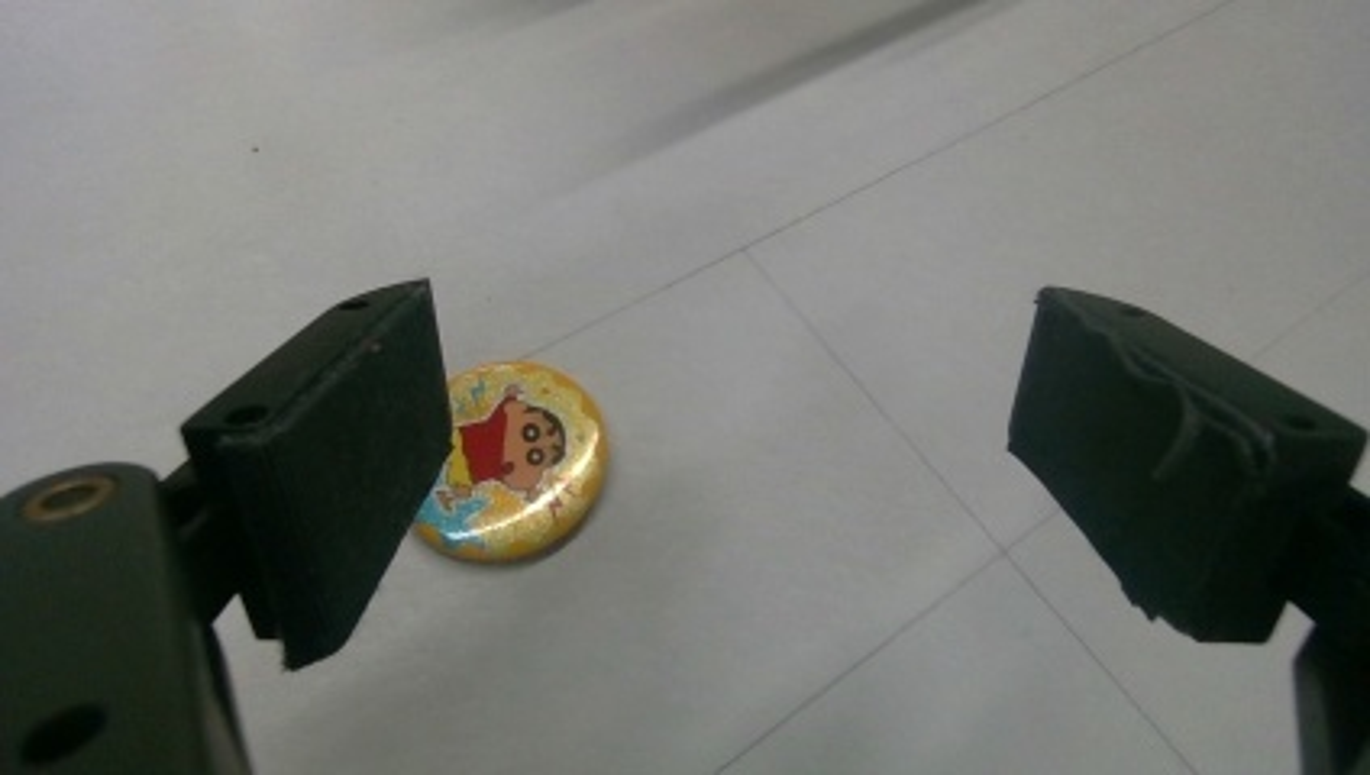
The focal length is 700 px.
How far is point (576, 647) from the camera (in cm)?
13.2
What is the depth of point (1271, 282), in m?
0.179
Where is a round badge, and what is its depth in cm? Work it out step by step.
Pixel: (521, 476)
Endpoints: (495, 560), (542, 365)
Size in the image = √((542 − 495)² + (560 − 365)²) = 201 px
Actual size ≈ 4.2 cm
Depth = focal length × actual size ÷ size in the image = 700 × 4.2 ÷ 201 = 14.6 cm
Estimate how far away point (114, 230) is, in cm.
17.4
